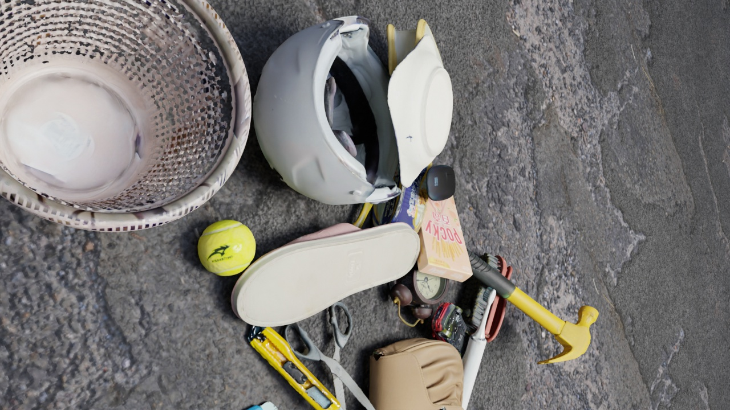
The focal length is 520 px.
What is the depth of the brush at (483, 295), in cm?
87.4
